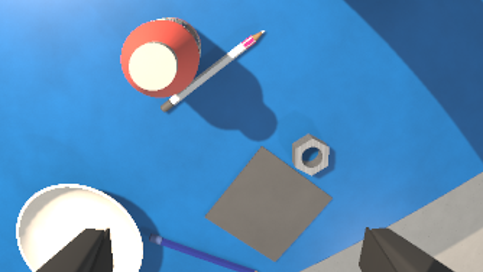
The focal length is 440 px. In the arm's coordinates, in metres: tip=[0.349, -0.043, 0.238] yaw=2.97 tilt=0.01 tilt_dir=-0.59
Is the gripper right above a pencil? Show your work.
Pencil: pixel (211, 71)
Spot straight below the gripper: (218, 76)
Error right in the image: about -0.006 m
Error up in the image: about 0.005 m
Image right, in the arm's axes = (cos(yaw), sin(yaw)) = (cos(2.97), sin(2.97)) = (-0.985, 0.171)
Image up, in the arm's axes = (-sin(yaw), cos(yaw)) = (-0.171, -0.985)
Move = error right * image right + error up * image up = -0.006 * (-0.985, 0.171) + 0.005 * (-0.171, -0.985) = (0.005, -0.006) m
New position = tip + move = (0.349, -0.043) + (0.005, -0.006) = (0.354, -0.049) m
Length of the move = sqrt(0.005^2 + (-0.006)^2) = 0.008 m
Lined up (within 0.02 m)? 0.008 < 0.02, so yes
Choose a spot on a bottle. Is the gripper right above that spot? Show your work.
Bottle: pixel (161, 58)
Spot straight below the gripper: (218, 76)
Error right in the image: about -0.039 m
Error up in the image: about 0.031 m
Image right, in the arm's axes = (cos(yaw), sin(yaw)) = (cos(2.97), sin(2.97)) = (-0.985, 0.171)
Image up, in the arm's axes = (-sin(yaw), cos(yaw)) = (-0.171, -0.985)
Move = error right * image right + error up * image up = -0.039 * (-0.985, 0.171) + 0.031 * (-0.171, -0.985) = (0.033, -0.037) m
New position = tip + move = (0.349, -0.043) + (0.033, -0.037) = (0.382, -0.080) m
Length of the move = sqrt(0.033^2 + (-0.037)^2) = 0.050 m
Lined up (within 0.02 m)? 0.050 >= 0.02, so no
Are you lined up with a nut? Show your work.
Nut: pixel (314, 164)
Spot straight below the gripper: (218, 76)
Error right in the image: about 0.093 m
Error up in the image: about -0.081 m
Image right, in the arm's axes = (cos(yaw), sin(yaw)) = (cos(2.97), sin(2.97)) = (-0.985, 0.171)
Image up, in the arm's axes = (-sin(yaw), cos(yaw)) = (-0.171, -0.985)
Move = error right * image right + error up * image up = 0.093 * (-0.985, 0.171) + (-0.081) * (-0.171, -0.985) = (-0.078, 0.096) m
New position = tip + move = (0.349, -0.043) + (-0.078, 0.096) = (0.271, 0.053) m
Length of the move = sqrt((-0.078)^2 + 0.096^2) = 0.124 m
Lined up (within 0.02 m)? 0.124 >= 0.02, so no
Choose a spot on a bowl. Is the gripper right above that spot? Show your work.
Bowl: pixel (68, 217)
Spot straight below the gripper: (218, 76)
Error right in the image: about -0.153 m
Error up in the image: about -0.146 m
Image right, in the arm's axes = (cos(yaw), sin(yaw)) = (cos(2.97), sin(2.97)) = (-0.985, 0.171)
Image up, in the arm's axes = (-sin(yaw), cos(yaw)) = (-0.171, -0.985)
Move = error right * image right + error up * image up = -0.153 * (-0.985, 0.171) + (-0.146) * (-0.171, -0.985) = (0.176, 0.118) m
New position = tip + move = (0.349, -0.043) + (0.176, 0.118) = (0.525, 0.075) m
Length of the move = sqrt(0.176^2 + 0.118^2) = 0.212 m
Lined up (within 0.02 m)? 0.212 >= 0.02, so no
